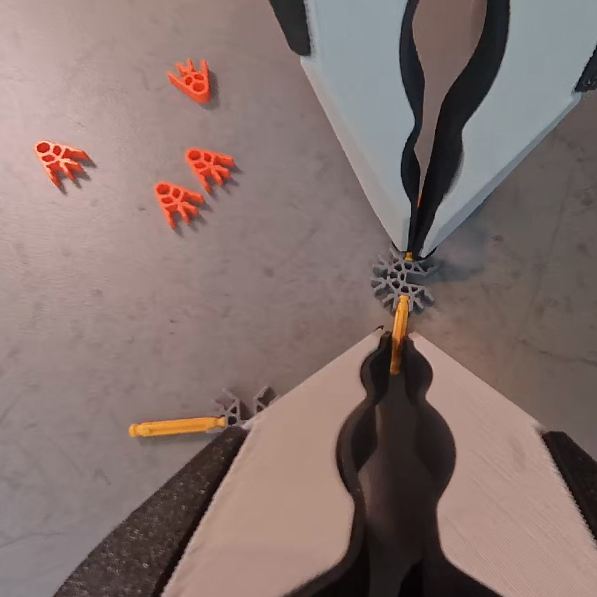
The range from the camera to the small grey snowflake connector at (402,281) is 15.8 cm.
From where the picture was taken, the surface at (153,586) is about 6.7 cm away.
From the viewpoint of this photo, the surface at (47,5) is 21.2 cm away.
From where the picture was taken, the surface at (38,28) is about 20.8 cm away.
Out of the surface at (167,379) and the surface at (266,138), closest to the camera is the surface at (167,379).
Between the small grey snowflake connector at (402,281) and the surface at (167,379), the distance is 7.8 cm.
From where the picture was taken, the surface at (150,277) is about 16.7 cm away.
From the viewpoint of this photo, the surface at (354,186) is 17.6 cm away.
